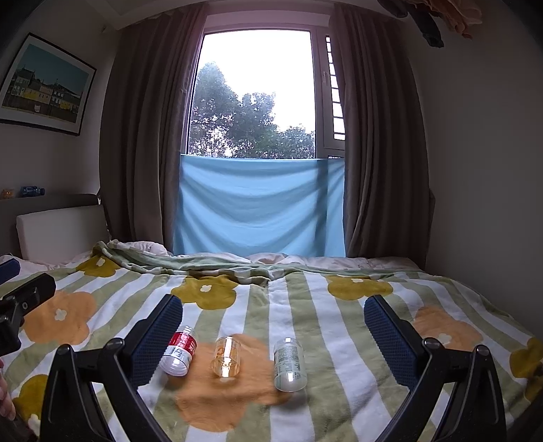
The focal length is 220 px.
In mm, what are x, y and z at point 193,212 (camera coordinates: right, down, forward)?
(-485, -56, 1299)

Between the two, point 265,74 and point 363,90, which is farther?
point 265,74

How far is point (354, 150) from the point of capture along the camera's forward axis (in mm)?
1115

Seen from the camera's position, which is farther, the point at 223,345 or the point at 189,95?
the point at 189,95

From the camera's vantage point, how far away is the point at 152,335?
7.6 cm

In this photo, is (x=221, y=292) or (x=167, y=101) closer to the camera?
(x=221, y=292)

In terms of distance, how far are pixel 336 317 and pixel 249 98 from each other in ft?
4.428

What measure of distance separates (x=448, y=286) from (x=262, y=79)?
1556mm

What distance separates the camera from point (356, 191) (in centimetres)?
114.4

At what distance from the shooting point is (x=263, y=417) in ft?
0.815

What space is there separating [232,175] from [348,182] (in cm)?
68.3

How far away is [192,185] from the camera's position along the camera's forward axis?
127.7 cm

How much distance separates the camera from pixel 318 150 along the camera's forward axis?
4.231ft

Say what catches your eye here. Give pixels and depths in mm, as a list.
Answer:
- red-labelled cup (179,352): 342 mm

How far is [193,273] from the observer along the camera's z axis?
2.726 ft

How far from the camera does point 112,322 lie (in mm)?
454

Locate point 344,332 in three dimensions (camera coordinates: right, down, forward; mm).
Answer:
(195, 291, 496)

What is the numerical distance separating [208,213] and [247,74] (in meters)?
0.998
